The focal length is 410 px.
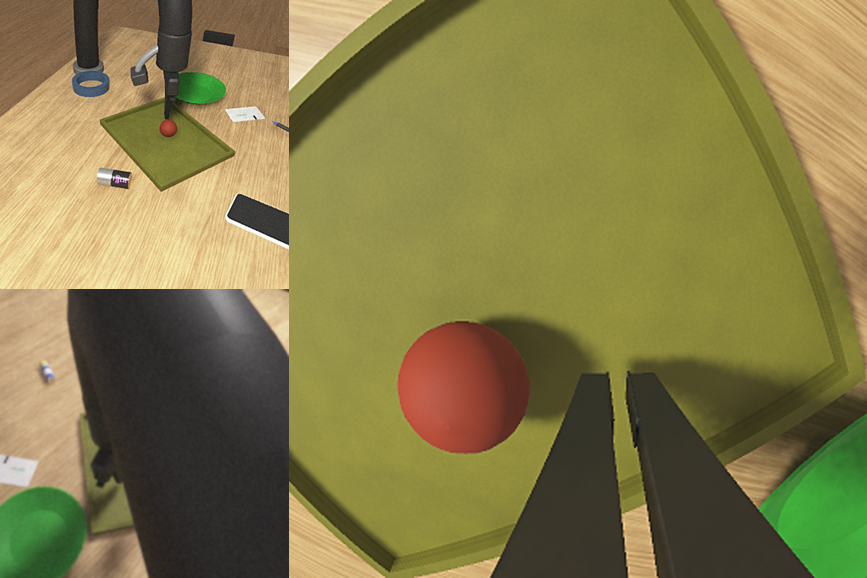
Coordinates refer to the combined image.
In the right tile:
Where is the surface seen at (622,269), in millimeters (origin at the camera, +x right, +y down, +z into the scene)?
(14, -6, 126)

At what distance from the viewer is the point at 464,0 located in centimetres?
10.0

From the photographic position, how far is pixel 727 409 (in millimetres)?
142

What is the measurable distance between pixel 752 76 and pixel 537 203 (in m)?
0.075

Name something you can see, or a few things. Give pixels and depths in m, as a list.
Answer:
- tray (517, 225): 0.121 m
- ball (463, 388): 0.097 m

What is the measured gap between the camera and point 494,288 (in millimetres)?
127

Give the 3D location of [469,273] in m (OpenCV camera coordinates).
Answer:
(-0.034, -0.005, 0.126)

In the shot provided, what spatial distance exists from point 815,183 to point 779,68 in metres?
0.041

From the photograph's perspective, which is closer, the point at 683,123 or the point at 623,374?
the point at 683,123

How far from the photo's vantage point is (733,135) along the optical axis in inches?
4.46

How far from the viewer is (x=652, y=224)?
0.399 feet

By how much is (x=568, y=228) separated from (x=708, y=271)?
0.154 ft

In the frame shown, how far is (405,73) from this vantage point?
4.19 inches

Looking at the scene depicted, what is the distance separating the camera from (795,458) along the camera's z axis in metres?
0.155

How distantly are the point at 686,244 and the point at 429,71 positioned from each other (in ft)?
0.319

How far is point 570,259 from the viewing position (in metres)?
0.125
